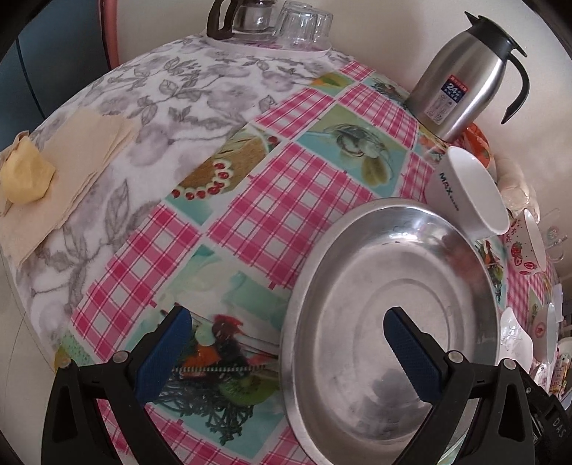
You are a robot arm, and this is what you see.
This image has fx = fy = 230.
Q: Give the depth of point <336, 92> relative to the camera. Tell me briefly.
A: Point <336, 92> is at a depth of 0.290 m.
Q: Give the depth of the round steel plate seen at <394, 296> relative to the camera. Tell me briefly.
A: The round steel plate seen at <394, 296> is at a depth of 0.171 m.
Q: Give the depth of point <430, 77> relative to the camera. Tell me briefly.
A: Point <430, 77> is at a depth of 0.267 m.
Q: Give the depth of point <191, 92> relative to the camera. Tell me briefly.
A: Point <191, 92> is at a depth of 0.231 m.
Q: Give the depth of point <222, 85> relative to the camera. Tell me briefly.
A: Point <222, 85> is at a depth of 0.247 m.
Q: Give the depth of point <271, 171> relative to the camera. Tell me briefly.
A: Point <271, 171> is at a depth of 0.198 m.
